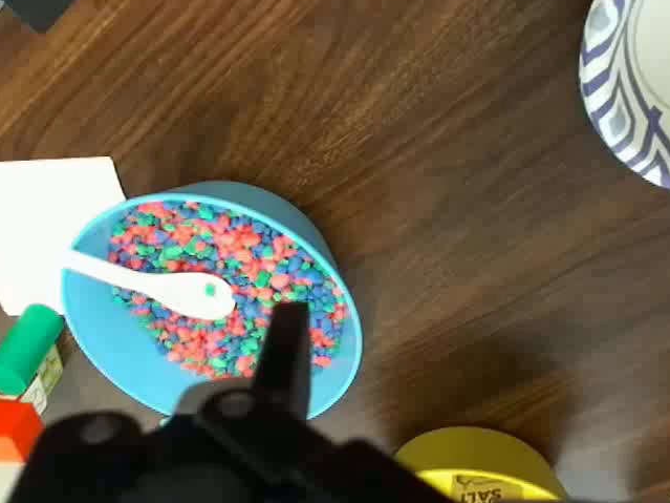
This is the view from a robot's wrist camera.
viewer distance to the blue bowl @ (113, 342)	19 inches
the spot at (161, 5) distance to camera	16 inches
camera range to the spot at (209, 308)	19 inches
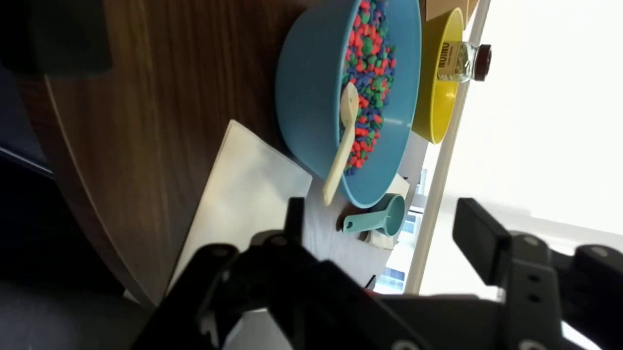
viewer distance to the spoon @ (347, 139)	8 inches
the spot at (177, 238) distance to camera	8 inches
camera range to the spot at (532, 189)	39 inches
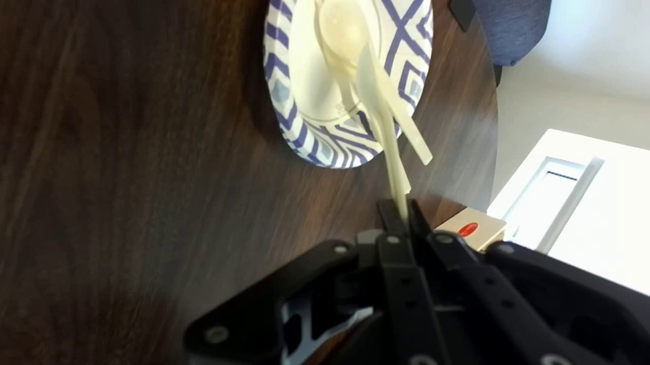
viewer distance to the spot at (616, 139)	52 inches
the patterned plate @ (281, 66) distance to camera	7 inches
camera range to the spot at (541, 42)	58 inches
